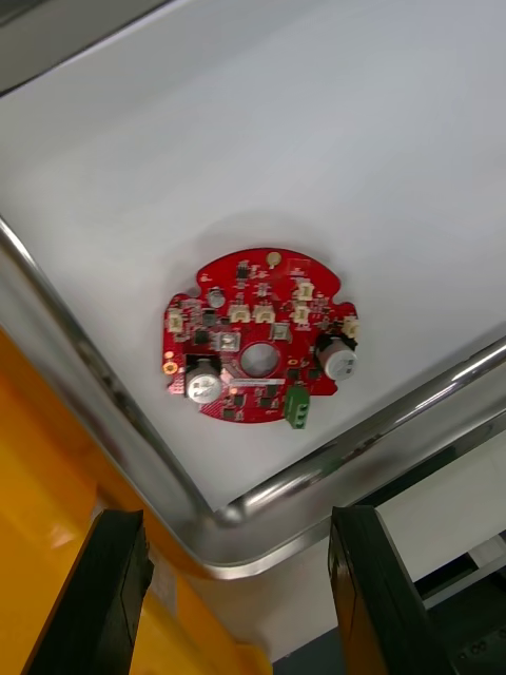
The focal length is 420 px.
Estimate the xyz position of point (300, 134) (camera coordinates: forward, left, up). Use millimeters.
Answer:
(179, -25, 84)

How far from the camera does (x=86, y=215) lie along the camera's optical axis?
174 mm

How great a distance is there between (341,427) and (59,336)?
0.15 m

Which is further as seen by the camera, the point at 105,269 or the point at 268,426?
the point at 268,426

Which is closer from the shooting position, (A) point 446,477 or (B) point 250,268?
(B) point 250,268

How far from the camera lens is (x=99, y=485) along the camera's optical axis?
167mm

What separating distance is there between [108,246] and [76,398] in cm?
6.6

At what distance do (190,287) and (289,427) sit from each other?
0.09 m

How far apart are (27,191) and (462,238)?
0.20m

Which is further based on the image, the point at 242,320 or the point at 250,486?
the point at 250,486

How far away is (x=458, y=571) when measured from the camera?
0.52 meters

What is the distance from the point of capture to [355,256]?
199 millimetres

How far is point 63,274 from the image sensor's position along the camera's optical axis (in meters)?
0.18

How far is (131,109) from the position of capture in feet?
0.54

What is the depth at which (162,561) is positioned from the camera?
186 millimetres

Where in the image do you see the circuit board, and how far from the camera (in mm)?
[241,306], 182 mm

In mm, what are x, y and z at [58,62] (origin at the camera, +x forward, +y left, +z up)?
(156, 70, 101)

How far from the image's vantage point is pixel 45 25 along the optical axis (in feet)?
0.47
